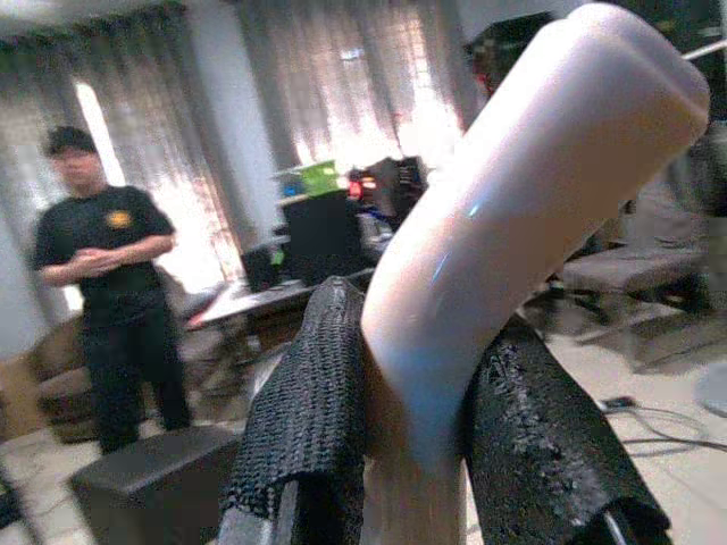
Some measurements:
In this image, the depth of the point at (392, 410) is roughly 7 cm.
The z-distance from the camera to the point at (684, 76) is 6 cm.
Relative to the camera, the point at (384, 485) sits at a depth of 8 cm.
Along the camera's viewing axis, the point at (523, 198) is 7 cm out.
The picture puts the point at (535, 207) at a depth of 7 cm.
The point at (645, 166) sits 7 cm from the camera.
The point at (535, 207) and the point at (684, 76) sit about 3 cm from each other.
